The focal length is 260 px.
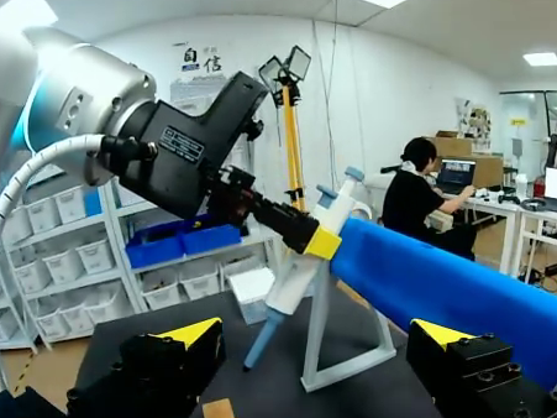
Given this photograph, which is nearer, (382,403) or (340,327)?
(382,403)

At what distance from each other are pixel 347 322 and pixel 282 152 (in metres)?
2.086

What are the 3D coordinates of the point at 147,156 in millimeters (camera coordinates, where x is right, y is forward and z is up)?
(-82, 146, 33)

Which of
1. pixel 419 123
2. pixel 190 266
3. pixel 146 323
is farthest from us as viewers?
pixel 419 123

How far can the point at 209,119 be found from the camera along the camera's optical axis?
0.161 meters

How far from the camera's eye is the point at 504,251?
1.152 meters

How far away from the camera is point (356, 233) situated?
0.823ft

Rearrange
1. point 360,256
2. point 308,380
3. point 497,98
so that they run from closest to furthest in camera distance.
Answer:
1. point 360,256
2. point 308,380
3. point 497,98

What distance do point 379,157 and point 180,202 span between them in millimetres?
2970

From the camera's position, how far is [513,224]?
3.540 feet

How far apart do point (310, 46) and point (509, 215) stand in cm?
240.5

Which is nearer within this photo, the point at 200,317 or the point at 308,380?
the point at 308,380

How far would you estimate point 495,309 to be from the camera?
0.096m

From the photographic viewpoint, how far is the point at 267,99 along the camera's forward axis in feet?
7.434

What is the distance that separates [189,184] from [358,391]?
36.0 centimetres

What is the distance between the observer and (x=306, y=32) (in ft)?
7.619

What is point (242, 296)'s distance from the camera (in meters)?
0.536

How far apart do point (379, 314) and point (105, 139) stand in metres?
0.378

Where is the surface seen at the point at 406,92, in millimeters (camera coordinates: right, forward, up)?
(1583, 2827, 1551)

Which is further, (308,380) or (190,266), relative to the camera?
(190,266)

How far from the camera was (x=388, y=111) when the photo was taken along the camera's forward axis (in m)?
2.773

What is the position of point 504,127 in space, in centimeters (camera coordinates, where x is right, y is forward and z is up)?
(461.2, 374.4, 187.2)

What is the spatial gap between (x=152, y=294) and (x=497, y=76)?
20.996 feet
